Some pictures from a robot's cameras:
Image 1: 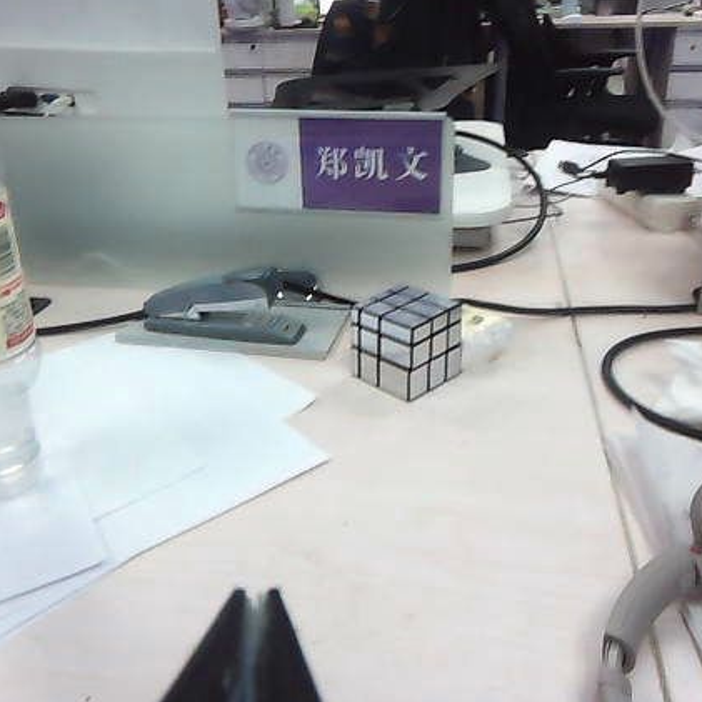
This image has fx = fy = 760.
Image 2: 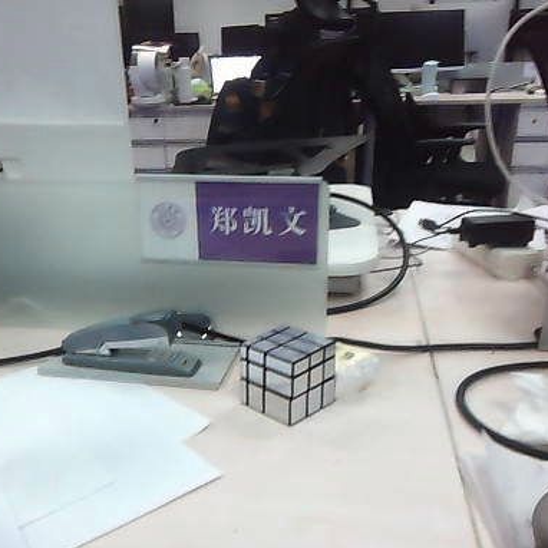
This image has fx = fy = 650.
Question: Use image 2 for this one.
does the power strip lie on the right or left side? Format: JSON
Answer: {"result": "right"}

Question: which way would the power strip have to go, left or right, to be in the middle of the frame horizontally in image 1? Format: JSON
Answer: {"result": "left"}

